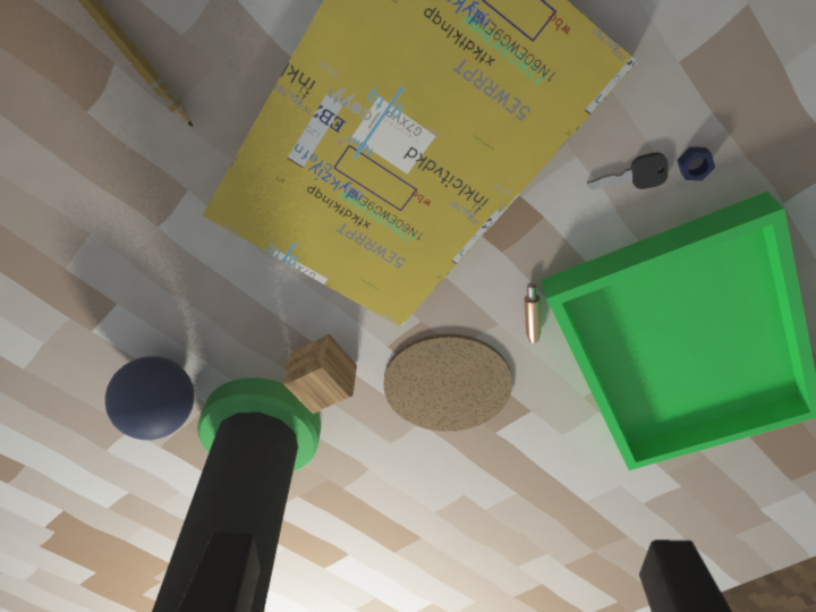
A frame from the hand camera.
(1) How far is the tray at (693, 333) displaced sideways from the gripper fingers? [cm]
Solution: Right by 17.9 cm.
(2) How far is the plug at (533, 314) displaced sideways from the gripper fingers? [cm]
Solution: Right by 7.0 cm.
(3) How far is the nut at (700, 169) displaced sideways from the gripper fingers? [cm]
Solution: Right by 15.2 cm.
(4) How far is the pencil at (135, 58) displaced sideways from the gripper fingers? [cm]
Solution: Left by 14.8 cm.
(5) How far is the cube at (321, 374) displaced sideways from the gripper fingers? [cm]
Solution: Left by 6.7 cm.
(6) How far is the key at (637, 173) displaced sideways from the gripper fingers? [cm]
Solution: Right by 11.7 cm.
